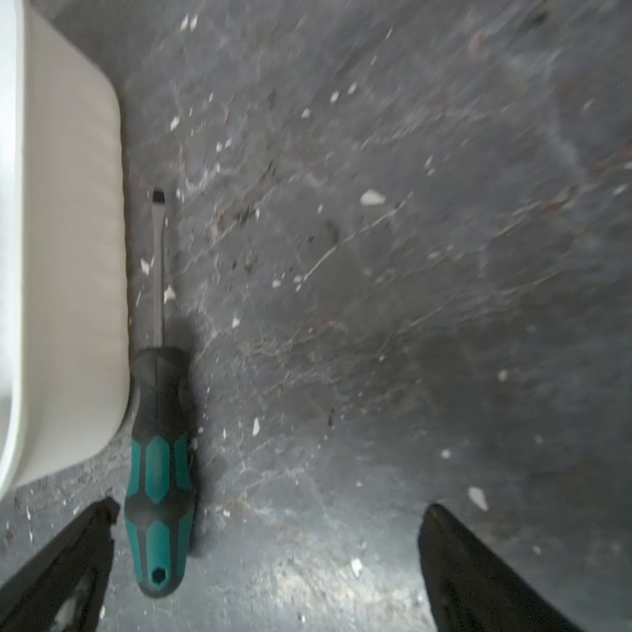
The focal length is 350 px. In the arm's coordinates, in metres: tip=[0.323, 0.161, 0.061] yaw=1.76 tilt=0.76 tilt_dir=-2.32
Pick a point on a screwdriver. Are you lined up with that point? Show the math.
Screwdriver: at (159, 490)
Spot straight below the gripper: (342, 470)
Gap right in the image ≈ -0.073 m
Gap up in the image ≈ -0.013 m
Image right, in the arm's axes = (cos(yaw), sin(yaw)) = (cos(1.76), sin(1.76)) = (-0.188, 0.982)
Image up, in the arm's axes = (-sin(yaw), cos(yaw)) = (-0.982, -0.188)
Move = gap right × image right + gap up × image up = -0.073 × (-0.188, 0.982) + (-0.013) × (-0.982, -0.188) = (0.026, -0.069) m
Target = tip + move = (0.323, 0.161) + (0.026, -0.069) = (0.349, 0.092) m
Length of the move = √(0.026² + (-0.069)²) = 0.074 m
Lined up (within 0.02 m)? 0.074 ≥ 0.02, so no
